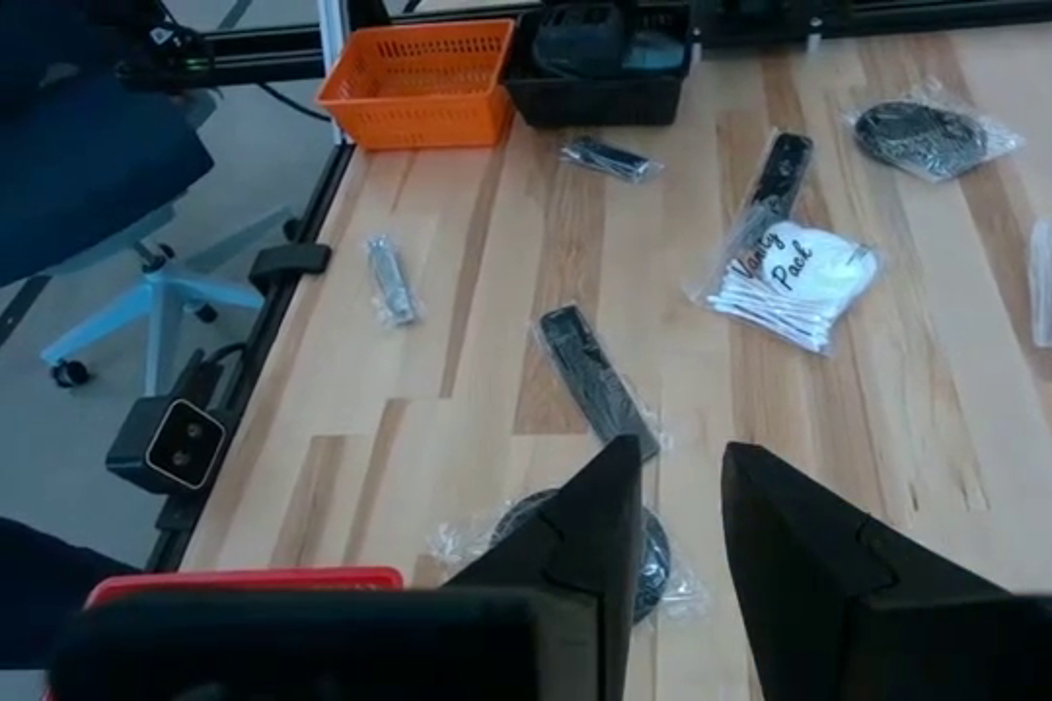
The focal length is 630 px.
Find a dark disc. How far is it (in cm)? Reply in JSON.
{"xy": [918, 137], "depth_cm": 48.2}
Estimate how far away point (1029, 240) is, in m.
0.426
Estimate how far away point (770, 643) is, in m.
0.080
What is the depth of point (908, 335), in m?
0.396
